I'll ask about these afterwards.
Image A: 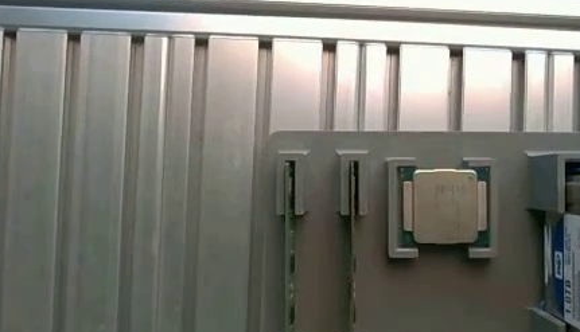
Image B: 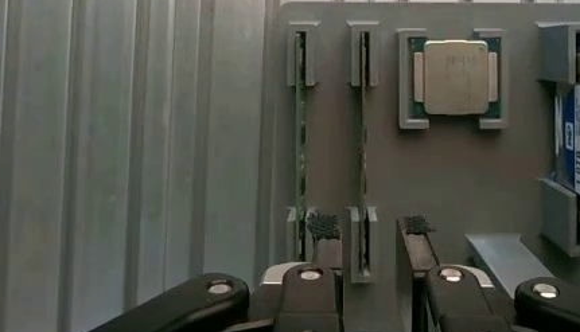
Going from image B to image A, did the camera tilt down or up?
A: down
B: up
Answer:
B
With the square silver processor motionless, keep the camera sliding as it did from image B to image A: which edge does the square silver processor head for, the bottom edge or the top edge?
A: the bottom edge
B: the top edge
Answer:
A
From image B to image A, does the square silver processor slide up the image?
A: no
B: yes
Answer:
A
